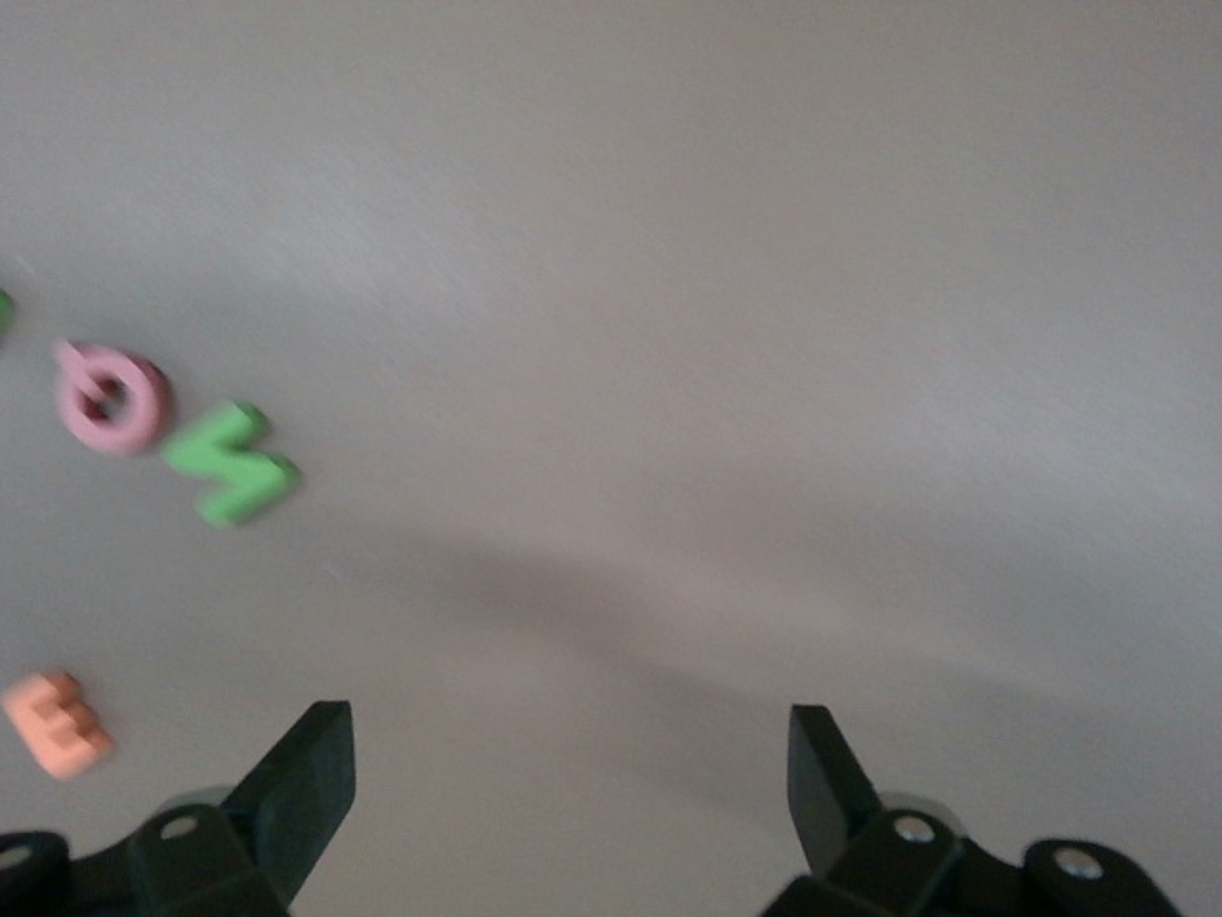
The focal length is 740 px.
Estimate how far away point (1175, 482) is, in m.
0.227
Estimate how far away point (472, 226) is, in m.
0.235
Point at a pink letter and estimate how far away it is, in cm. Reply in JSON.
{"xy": [113, 400], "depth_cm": 24.8}
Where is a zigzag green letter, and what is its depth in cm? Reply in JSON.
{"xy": [231, 465], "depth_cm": 23.9}
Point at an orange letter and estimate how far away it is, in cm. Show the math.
Pixel: (58, 723)
Endpoints: (28, 676), (85, 769)
Size in the image = √((85 - 28)² + (769 - 676)²) = 109 px
Actual size ≈ 3.8 cm
Depth = focal length · actual size / size in the image = 740 · 3.8 / 109 = 25.8 cm
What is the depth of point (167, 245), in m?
0.242
